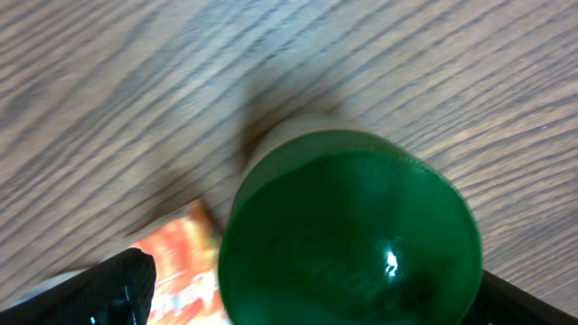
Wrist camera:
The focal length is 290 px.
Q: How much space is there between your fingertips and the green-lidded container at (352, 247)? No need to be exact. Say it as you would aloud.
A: four centimetres
